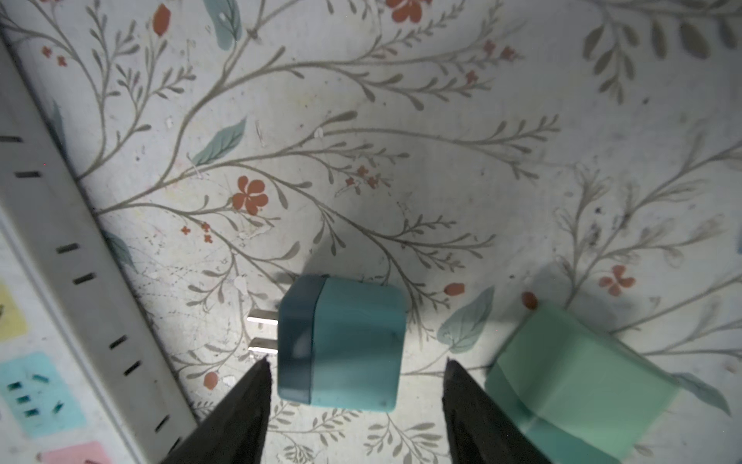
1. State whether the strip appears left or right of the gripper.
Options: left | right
left
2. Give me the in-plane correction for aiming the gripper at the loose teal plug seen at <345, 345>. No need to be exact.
3 millimetres to the left / 10 millimetres up
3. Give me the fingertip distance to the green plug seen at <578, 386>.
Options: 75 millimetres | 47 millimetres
75 millimetres
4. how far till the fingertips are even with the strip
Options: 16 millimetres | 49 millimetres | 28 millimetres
28 millimetres
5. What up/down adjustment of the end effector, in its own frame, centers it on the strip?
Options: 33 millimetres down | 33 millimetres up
33 millimetres up
